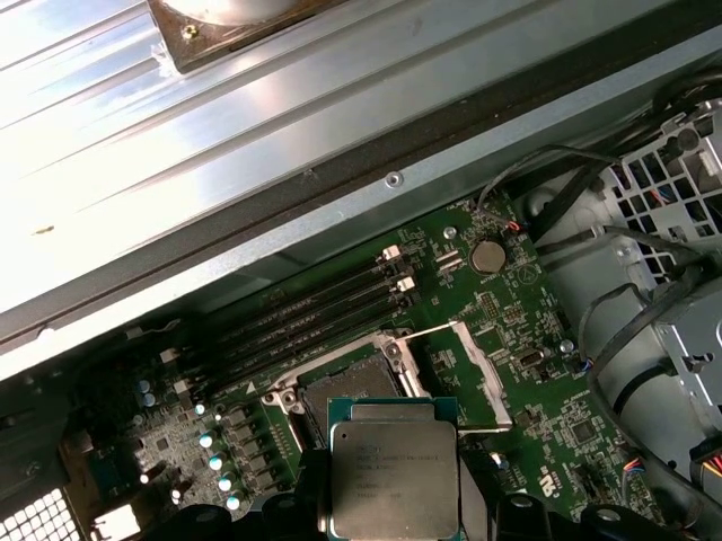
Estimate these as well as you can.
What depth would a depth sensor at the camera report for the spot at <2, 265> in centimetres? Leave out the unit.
30.0
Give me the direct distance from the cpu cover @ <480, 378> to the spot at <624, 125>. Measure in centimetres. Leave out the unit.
17.3
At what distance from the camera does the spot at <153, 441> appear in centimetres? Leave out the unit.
28.1
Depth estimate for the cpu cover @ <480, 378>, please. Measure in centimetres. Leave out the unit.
27.6
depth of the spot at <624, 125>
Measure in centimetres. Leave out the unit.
26.0
